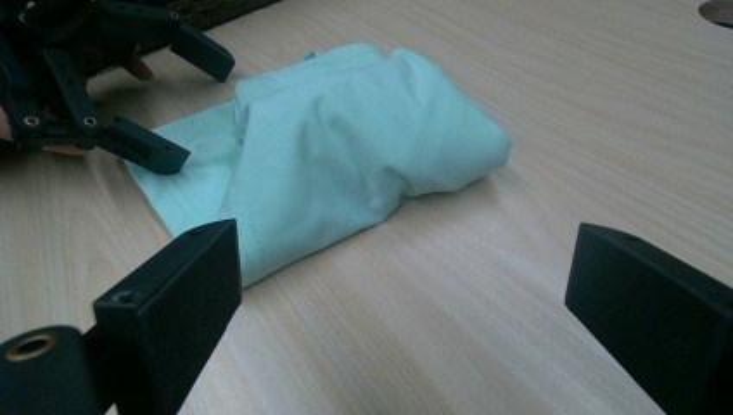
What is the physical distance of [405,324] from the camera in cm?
15.8

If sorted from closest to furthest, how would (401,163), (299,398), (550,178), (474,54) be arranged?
(299,398) → (401,163) → (550,178) → (474,54)

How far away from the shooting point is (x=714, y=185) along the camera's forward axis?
0.19m

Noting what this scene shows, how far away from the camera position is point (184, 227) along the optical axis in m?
0.20

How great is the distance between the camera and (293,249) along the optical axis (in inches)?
6.70

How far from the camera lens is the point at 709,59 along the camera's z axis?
0.25m

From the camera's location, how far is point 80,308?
17.6cm

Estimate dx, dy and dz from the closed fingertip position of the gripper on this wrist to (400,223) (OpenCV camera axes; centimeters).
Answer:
(0.8, 0.2, 7.7)

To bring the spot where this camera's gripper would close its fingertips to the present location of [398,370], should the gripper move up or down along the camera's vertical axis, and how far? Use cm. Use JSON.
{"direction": "down", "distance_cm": 5.8}

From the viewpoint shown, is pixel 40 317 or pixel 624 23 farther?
pixel 624 23

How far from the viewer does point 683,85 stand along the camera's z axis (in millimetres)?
234

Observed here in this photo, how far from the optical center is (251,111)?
179mm

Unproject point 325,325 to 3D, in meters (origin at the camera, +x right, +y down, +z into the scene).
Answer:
(-0.017, 0.051, 0.161)

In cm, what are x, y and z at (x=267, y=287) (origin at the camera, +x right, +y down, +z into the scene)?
(-4.6, 3.7, 17.4)

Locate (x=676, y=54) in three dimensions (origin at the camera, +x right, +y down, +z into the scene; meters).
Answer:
(0.212, -0.104, 0.255)

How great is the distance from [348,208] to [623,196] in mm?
138

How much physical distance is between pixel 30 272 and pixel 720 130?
1.239 feet

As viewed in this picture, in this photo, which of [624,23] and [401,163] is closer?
[401,163]

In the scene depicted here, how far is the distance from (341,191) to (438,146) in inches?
1.95

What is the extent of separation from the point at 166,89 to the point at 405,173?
217 millimetres

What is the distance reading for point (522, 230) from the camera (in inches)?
7.10

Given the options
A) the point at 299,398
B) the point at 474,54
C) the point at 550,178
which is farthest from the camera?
the point at 474,54

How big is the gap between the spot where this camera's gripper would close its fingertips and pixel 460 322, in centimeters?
6.8

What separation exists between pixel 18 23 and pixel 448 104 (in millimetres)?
215

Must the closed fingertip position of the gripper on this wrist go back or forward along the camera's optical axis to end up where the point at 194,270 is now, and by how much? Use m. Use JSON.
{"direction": "back", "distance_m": 0.041}

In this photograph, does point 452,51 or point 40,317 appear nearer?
point 40,317

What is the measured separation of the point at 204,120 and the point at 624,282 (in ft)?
0.79
